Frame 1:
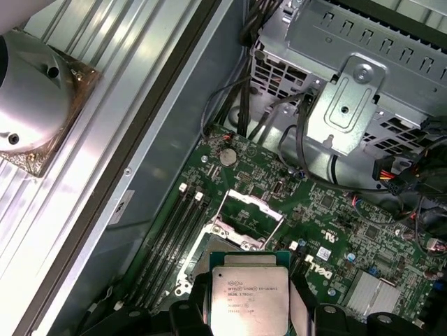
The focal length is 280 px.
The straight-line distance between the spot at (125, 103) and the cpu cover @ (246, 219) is 8.5 in.
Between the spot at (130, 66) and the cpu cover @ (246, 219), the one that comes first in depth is the cpu cover @ (246, 219).
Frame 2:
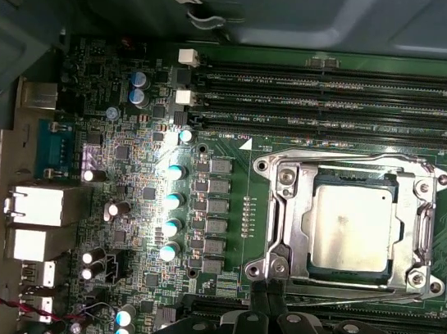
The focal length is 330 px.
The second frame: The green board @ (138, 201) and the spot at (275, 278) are 3.2 in apart.
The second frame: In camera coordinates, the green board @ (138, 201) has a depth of 6.9 in.
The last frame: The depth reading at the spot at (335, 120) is 6.6 in.
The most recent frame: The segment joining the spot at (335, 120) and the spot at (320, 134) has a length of 0.4 in.
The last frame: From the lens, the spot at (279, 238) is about 6.5 in away.
